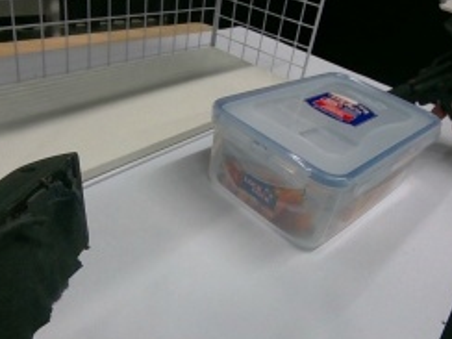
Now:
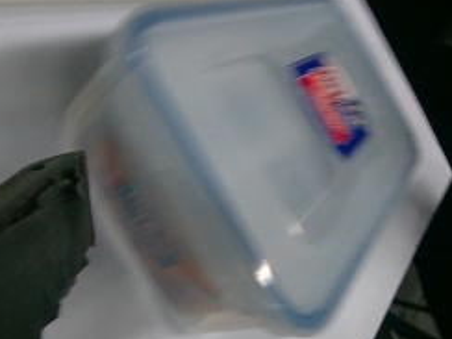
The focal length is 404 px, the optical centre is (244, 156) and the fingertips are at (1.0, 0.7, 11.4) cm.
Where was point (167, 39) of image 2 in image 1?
[233, 106]
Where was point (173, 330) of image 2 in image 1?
[303, 250]
